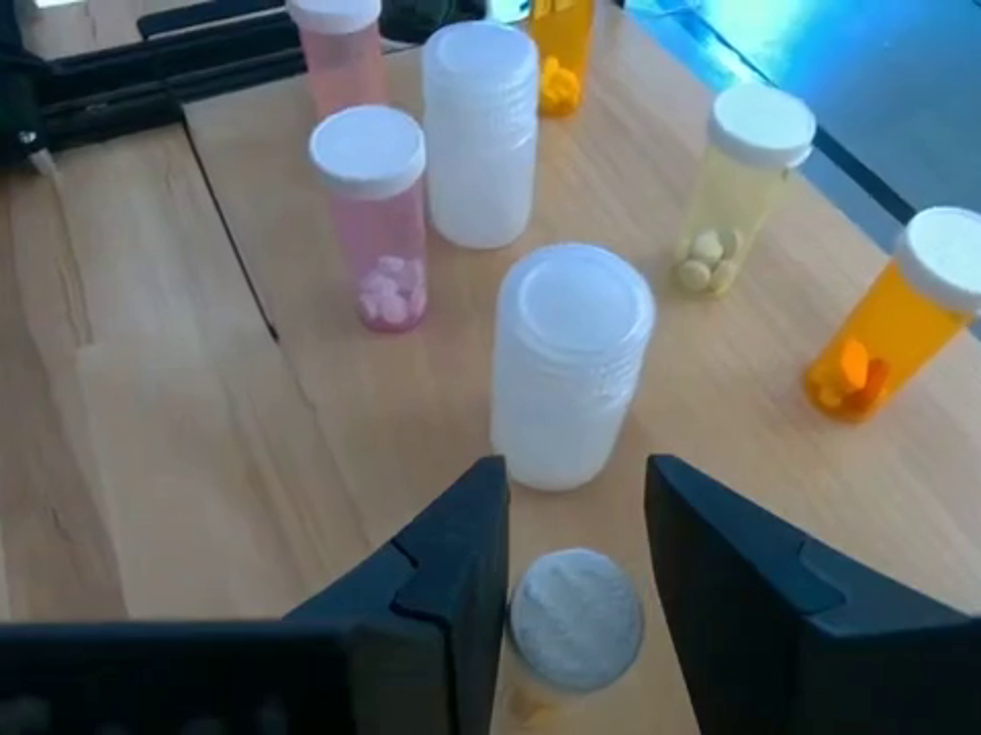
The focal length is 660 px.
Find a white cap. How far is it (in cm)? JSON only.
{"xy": [368, 141], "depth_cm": 15.3}
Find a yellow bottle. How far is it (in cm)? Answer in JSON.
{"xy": [953, 276], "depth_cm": 14.3}
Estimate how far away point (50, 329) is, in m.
0.364
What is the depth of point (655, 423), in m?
0.191
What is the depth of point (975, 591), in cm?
16.7
